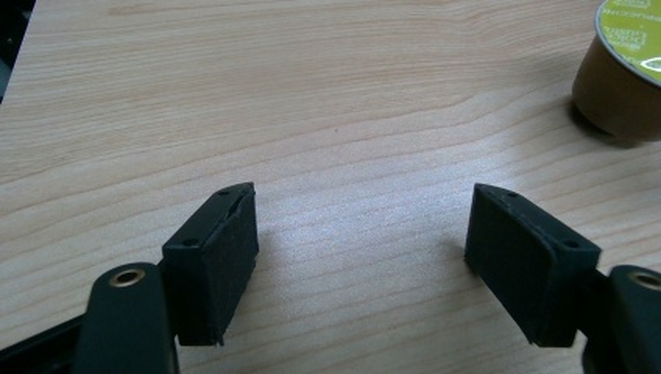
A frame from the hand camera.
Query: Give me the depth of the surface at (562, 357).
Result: I'd estimate 8.6 centimeters.
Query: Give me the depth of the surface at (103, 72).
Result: I'd estimate 14.8 centimeters.
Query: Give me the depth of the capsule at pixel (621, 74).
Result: I'd estimate 10.5 centimeters.
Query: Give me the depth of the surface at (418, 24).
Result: I'd estimate 16.4 centimeters.
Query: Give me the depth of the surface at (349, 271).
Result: I'd estimate 10.5 centimeters.
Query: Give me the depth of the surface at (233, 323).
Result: I'd estimate 9.7 centimeters.
